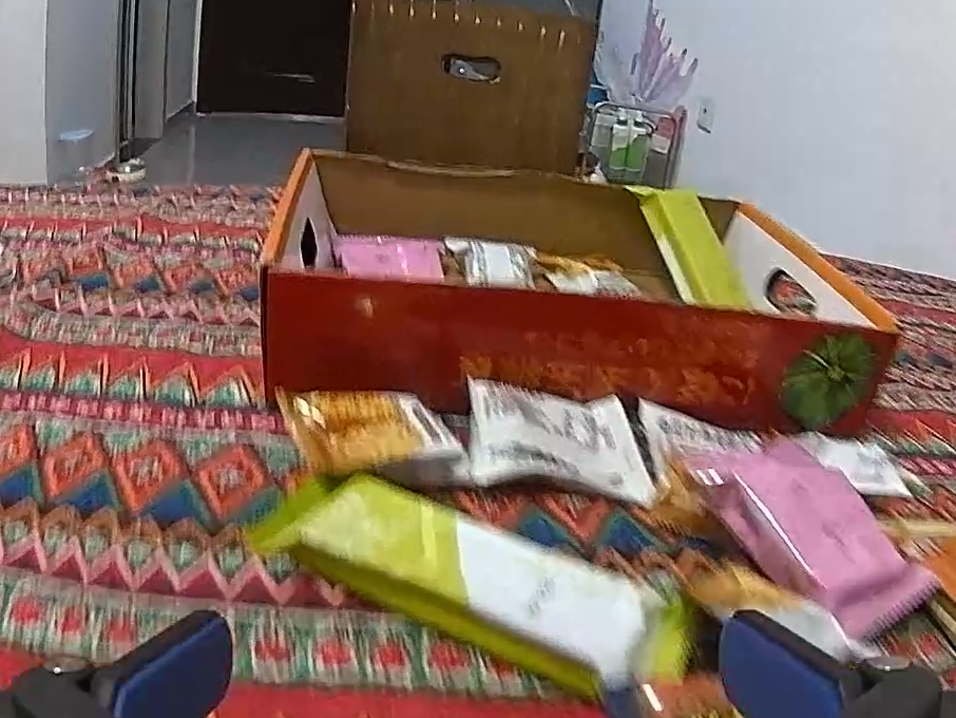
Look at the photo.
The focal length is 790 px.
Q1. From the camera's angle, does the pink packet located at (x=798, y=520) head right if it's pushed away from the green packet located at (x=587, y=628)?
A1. yes

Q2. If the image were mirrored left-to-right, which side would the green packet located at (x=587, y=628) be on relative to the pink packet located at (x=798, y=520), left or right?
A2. right

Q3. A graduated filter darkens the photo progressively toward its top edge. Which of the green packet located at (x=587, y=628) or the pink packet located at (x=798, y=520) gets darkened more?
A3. the pink packet

